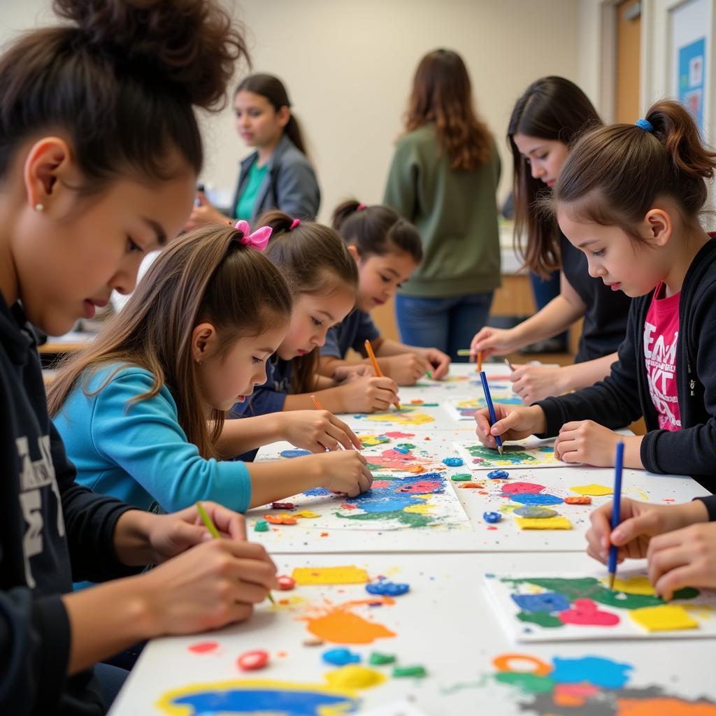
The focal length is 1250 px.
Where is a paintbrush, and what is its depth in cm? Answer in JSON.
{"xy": [617, 509], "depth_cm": 135.5}
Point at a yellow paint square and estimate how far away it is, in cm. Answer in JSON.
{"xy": [330, 575], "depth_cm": 135.3}
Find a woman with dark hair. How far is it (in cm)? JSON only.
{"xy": [554, 251], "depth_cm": 262.0}
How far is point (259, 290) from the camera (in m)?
1.782
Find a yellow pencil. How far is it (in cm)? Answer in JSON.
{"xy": [216, 532], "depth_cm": 134.4}
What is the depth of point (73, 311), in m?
1.315
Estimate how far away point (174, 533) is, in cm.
138.9
